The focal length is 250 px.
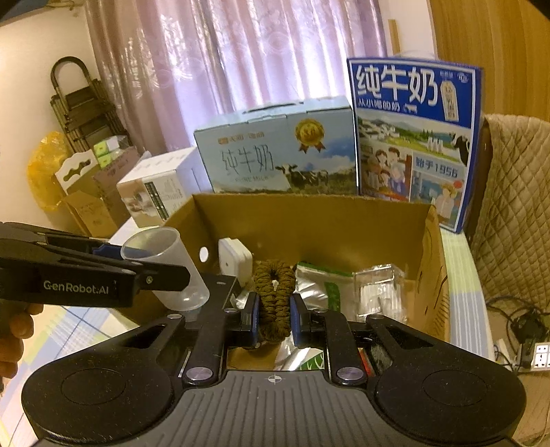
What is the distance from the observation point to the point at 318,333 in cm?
8.9

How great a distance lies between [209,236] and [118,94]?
1784 millimetres

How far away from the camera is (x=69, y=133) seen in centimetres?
119.3

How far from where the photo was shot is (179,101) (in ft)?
4.422

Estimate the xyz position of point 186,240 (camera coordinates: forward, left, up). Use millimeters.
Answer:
(365, 131, -3)

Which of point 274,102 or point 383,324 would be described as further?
point 274,102

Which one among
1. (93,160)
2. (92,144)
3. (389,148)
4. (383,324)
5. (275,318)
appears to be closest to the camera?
(383,324)

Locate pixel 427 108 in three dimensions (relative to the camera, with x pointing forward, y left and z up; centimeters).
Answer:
(29.2, -22.3, 19.0)

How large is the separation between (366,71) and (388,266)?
307mm

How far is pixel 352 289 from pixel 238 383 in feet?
0.963

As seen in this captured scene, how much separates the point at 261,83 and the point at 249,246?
1138 mm

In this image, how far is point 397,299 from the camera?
0.947 ft

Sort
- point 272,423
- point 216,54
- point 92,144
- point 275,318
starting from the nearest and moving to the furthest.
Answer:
point 272,423 → point 275,318 → point 216,54 → point 92,144

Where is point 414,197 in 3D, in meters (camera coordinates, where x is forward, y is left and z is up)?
(0.401, -0.245, 0.072)

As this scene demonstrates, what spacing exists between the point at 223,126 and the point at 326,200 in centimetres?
23.0

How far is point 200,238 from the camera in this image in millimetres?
397

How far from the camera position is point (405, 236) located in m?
0.280

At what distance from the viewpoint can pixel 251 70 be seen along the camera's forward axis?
1.152m

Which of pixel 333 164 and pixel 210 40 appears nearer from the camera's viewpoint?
pixel 333 164

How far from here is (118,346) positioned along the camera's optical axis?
61 mm

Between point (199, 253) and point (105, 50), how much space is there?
1922mm

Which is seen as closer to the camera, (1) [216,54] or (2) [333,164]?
(2) [333,164]

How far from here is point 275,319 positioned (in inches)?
4.90
